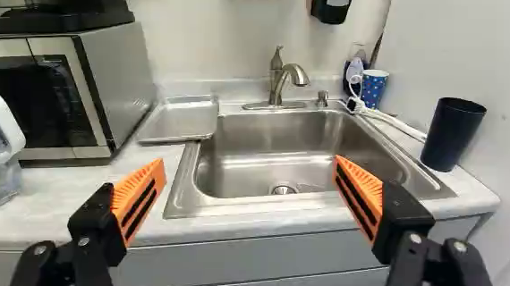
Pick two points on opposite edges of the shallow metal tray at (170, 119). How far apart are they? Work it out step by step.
Actual size ≈ 23.9 cm
Edge pixels: (145, 121), (216, 118)
Apparent size = sqrt((216 - 145)^2 + (121 - 118)^2) = 71 px
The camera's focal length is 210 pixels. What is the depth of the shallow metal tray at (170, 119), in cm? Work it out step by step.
Distance from the camera = focal length * actual size / apparent size = 210 * 23.9 / 71 = 70.7 cm
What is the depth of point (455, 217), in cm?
45.6
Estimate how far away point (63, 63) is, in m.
0.428
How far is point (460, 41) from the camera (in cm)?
53.1
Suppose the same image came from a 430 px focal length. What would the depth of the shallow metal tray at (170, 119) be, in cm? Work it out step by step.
Distance from the camera = focal length * actual size / apparent size = 430 * 23.9 / 71 = 144.7 cm
